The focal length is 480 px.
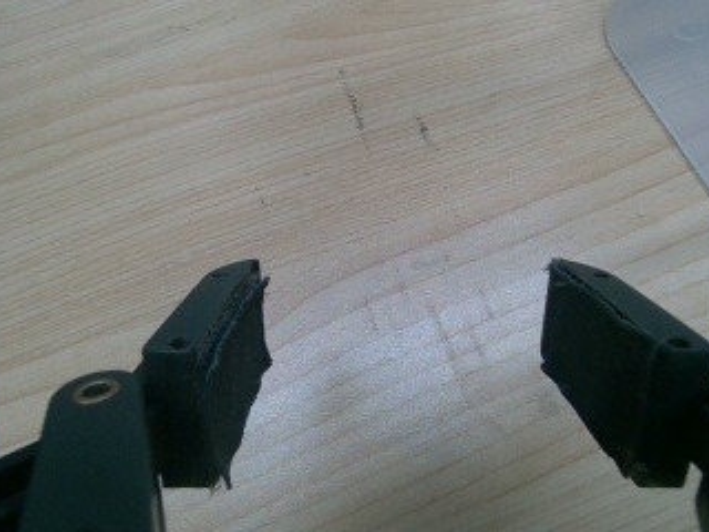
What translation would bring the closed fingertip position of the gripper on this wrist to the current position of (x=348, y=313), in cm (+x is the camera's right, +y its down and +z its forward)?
(-1.2, 0.8, 4.2)

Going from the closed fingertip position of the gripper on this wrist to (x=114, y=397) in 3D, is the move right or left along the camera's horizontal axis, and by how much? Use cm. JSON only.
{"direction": "left", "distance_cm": 4.2}

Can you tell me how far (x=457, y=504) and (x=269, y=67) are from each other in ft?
0.559

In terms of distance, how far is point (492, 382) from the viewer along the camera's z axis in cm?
14.3

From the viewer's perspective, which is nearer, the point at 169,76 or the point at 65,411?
the point at 65,411

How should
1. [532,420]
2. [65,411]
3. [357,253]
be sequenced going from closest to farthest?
[65,411]
[532,420]
[357,253]

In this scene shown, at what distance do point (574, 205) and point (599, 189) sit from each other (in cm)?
1.0

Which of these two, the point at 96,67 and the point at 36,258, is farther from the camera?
the point at 96,67

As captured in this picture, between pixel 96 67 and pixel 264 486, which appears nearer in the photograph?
pixel 264 486

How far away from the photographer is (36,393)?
159mm

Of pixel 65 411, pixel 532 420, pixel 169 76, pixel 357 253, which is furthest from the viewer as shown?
pixel 169 76

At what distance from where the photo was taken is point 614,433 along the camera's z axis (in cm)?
8.1

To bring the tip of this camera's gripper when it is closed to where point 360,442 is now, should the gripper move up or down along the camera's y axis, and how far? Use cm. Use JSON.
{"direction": "down", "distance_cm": 4.5}

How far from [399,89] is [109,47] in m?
0.129

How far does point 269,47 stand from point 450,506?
18.0cm

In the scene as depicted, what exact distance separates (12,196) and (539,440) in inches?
8.19

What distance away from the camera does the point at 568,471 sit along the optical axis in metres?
0.133

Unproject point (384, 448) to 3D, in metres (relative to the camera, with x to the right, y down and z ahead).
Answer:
(0.009, 0.054, 0.141)

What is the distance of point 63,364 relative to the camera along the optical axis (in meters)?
0.161

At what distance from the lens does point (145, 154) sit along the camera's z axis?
0.186 meters

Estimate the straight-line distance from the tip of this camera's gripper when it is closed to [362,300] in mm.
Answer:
44

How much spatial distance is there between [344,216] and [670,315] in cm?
10.9

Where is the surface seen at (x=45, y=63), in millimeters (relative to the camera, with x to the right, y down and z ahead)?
(-135, -89, 209)

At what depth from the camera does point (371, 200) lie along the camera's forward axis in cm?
16.8

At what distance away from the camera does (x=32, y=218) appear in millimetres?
183

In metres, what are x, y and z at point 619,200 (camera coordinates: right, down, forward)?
(0.087, -0.022, 0.158)

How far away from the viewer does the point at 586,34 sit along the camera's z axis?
0.596ft
